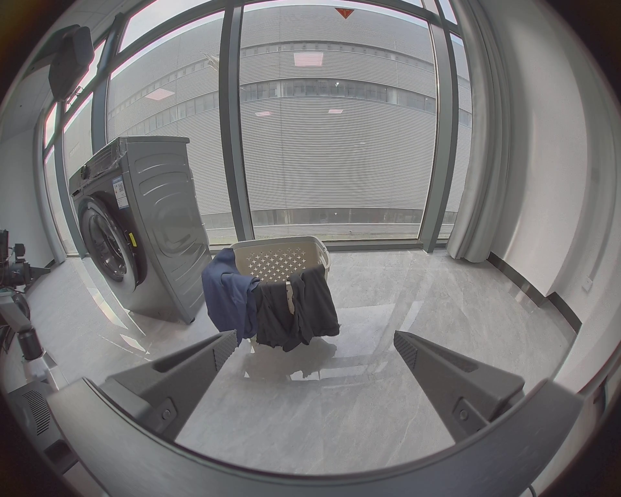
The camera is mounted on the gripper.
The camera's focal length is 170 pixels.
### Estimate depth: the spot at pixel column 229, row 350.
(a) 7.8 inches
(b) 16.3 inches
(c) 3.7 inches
c

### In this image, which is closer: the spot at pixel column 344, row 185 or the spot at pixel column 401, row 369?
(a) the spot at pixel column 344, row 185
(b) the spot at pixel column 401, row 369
b

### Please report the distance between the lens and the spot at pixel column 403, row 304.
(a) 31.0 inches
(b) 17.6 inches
a

